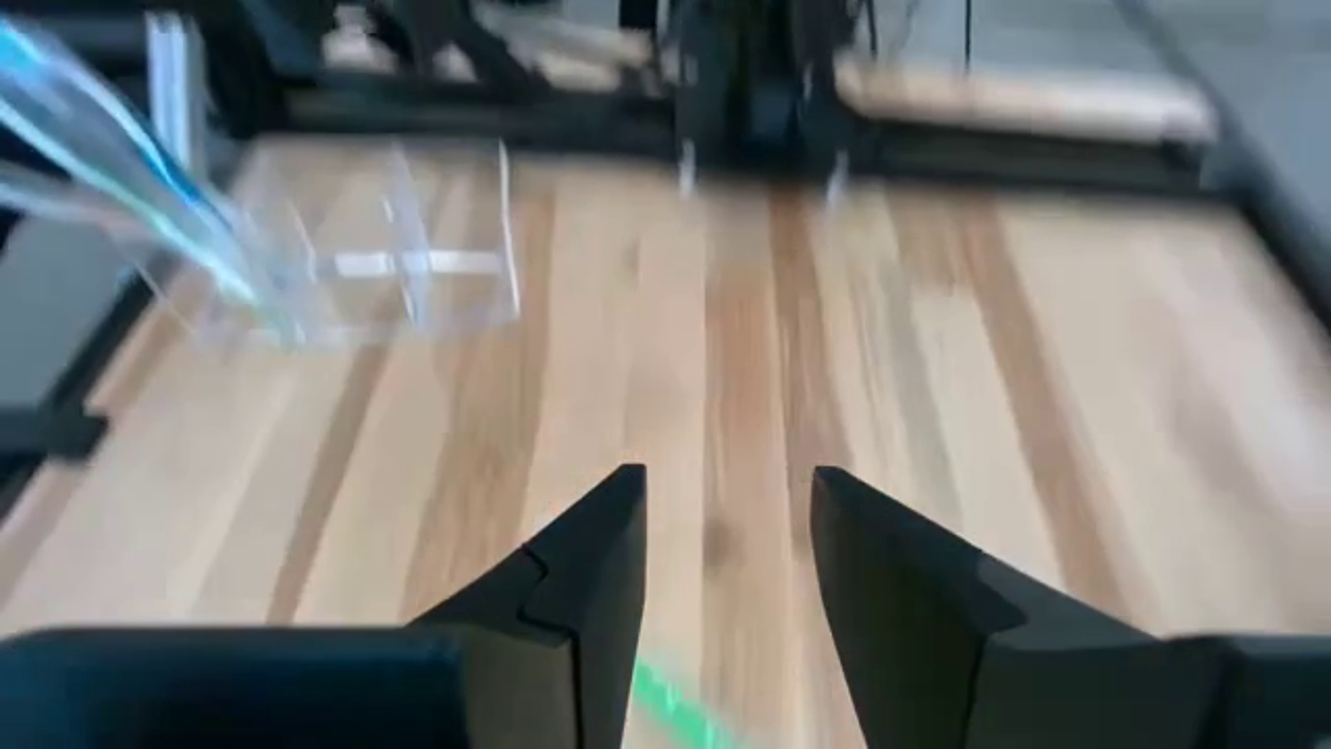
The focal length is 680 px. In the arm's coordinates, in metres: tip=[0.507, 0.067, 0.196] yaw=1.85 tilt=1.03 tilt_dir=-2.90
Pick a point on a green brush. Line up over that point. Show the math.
Green brush: at (670, 700)
Going straight down, the gripper lands at: (661, 742)
Gap right in the image ~ 0.004 m
Gap up in the image ~ 0.014 m
Image right, in the arm's axes = (cos(yaw), sin(yaw)) = (cos(1.85), sin(1.85)) = (-0.276, 0.961)
Image up, in the arm's axes = (-sin(yaw), cos(yaw)) = (-0.961, -0.276)
Move = gap right * image right + gap up * image up = 0.004 * (-0.276, 0.961) + 0.014 * (-0.961, -0.276) = (-0.015, 0.000) m
New position = tip + move = (0.507, 0.067) + (-0.015, 0.000) = (0.492, 0.067) m
Length of the move = sqrt((-0.015)**2 + 0.000**2) = 0.015 m
Lined up before moving (within 0.02 m)? 0.015 < 0.02, so yes
